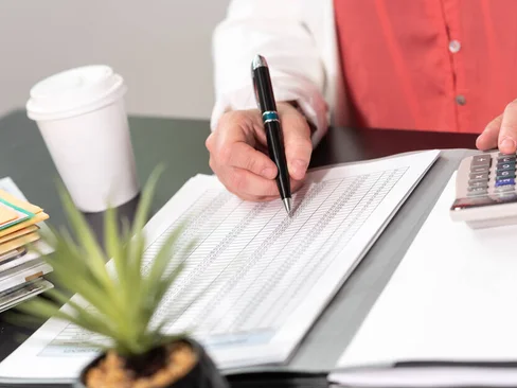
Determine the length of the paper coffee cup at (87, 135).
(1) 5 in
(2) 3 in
1
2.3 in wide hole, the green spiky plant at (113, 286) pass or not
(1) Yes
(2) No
2
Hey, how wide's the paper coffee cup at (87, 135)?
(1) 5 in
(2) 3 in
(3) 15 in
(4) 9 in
2
